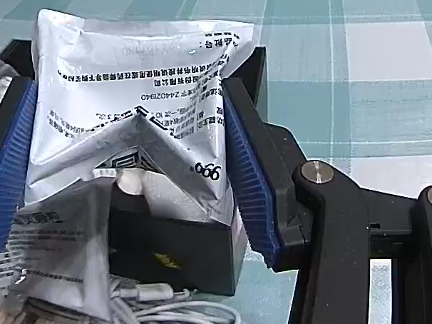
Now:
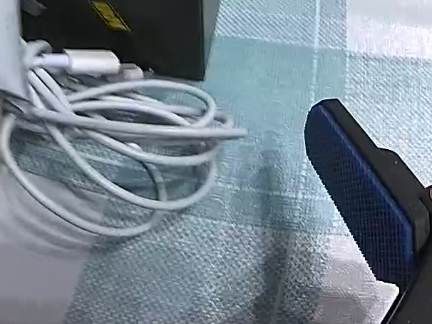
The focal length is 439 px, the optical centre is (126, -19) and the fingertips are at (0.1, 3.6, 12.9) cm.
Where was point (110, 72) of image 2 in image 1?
[166, 298]
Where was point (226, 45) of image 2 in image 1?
[251, 267]
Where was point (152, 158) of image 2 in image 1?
out of view
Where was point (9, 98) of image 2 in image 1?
[97, 319]
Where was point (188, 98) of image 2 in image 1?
[221, 312]
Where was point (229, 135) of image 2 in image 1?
out of view
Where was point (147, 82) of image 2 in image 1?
[193, 302]
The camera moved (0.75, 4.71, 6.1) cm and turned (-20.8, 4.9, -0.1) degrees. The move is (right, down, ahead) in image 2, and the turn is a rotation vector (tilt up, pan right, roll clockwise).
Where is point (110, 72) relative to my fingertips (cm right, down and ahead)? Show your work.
Match in image 1: (166, 298)
Lens distortion: too large to triangulate
Estimated depth ~ 14.1 cm
Right of the camera = (x - centre x) * depth / focal length = (110 - 126) * 14.1 / 439 = -0.5 cm
Down from the camera = (y - centre y) * depth / focal length = (72 - (-19)) * 14.1 / 439 = 2.9 cm
From the fingertips = (right, down, depth) - fingertips = (-0.5, 2.9, 14.1) - (0.1, 3.6, 12.9) = (-0.6, -0.7, 1.2) cm
Would the fingertips close on that exact spot? maybe
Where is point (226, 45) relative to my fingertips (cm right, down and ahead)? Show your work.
Match in image 1: (251, 267)
Lens distortion: too large to triangulate
Estimated depth ~ 17.2 cm
Right of the camera = (x - centre x) * depth / focal length = (226 - 126) * 17.2 / 439 = 3.9 cm
Down from the camera = (y - centre y) * depth / focal length = (45 - (-19)) * 17.2 / 439 = 2.5 cm
From the fingertips = (right, down, depth) - fingertips = (3.9, 2.5, 17.2) - (0.1, 3.6, 12.9) = (3.8, -1.1, 4.3) cm
Would the fingertips close on that exact spot? no
